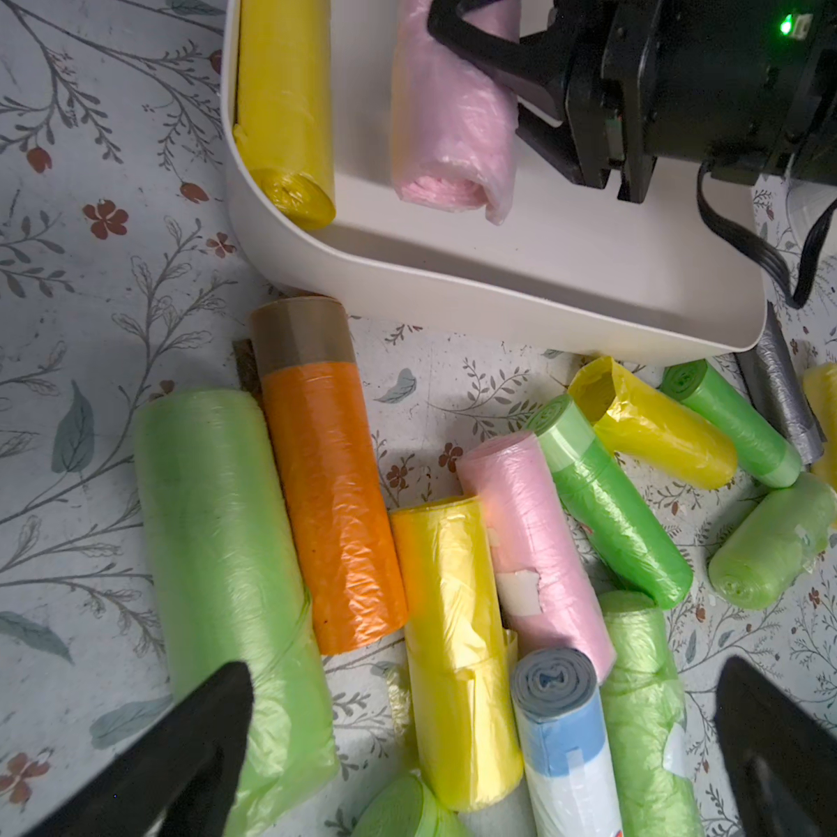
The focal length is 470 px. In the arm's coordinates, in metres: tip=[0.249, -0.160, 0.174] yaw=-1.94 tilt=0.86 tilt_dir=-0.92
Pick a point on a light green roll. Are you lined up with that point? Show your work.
Light green roll: at (231, 594)
Spot straight below the gripper: (328, 609)
Offset right in the picture: about -0.038 m
Offset up in the picture: about 0.009 m
Picture right, in the arm's axes = (cos(yaw), sin(yaw)) = (cos(-1.94), sin(-1.94)) = (-0.361, -0.933)
Picture up, in the arm's axes = (-sin(yaw), cos(yaw)) = (0.933, -0.361)
Move = offset right * picture right + offset up * picture up = -0.038 * (-0.361, -0.933) + 0.009 * (0.933, -0.361) = (0.022, 0.032) m
Target = tip + move = (0.249, -0.160) + (0.022, 0.032) = (0.271, -0.128) m
Distance to move = sqrt(0.022^2 + 0.032^2) = 0.039 m
Lined up (within 0.02 m)? 0.039 >= 0.02, so no
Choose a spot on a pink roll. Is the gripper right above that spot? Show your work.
Pink roll: at (455, 114)
Spot straight below the gripper: (328, 609)
Offset right in the picture: about 0.023 m
Offset up in the picture: about 0.189 m
Picture right, in the arm's axes = (cos(yaw), sin(yaw)) = (cos(-1.94), sin(-1.94)) = (-0.361, -0.933)
Picture up, in the arm's axes = (-sin(yaw), cos(yaw)) = (0.933, -0.361)
Move = offset right * picture right + offset up * picture up = 0.023 * (-0.361, -0.933) + 0.189 * (0.933, -0.361) = (0.168, -0.090) m
Target = tip + move = (0.249, -0.160) + (0.168, -0.090) = (0.417, -0.250) m
Distance to move = sqrt(0.168^2 + (-0.090)^2) = 0.191 m
Lined up (within 0.02 m)? 0.191 >= 0.02, so no
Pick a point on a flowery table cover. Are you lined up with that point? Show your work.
Flowery table cover: at (36, 286)
Spot straight below the gripper: (328, 609)
Offset right in the picture: about -0.119 m
Offset up in the picture: about 0.122 m
Picture right, in the arm's axes = (cos(yaw), sin(yaw)) = (cos(-1.94), sin(-1.94)) = (-0.361, -0.933)
Picture up, in the arm's axes = (-sin(yaw), cos(yaw)) = (0.933, -0.361)
Move = offset right * picture right + offset up * picture up = -0.119 * (-0.361, -0.933) + 0.122 * (0.933, -0.361) = (0.157, 0.067) m
Target = tip + move = (0.249, -0.160) + (0.157, 0.067) = (0.406, -0.093) m
Distance to move = sqrt(0.157^2 + 0.067^2) = 0.171 m
Lined up (within 0.02 m)? 0.171 >= 0.02, so no
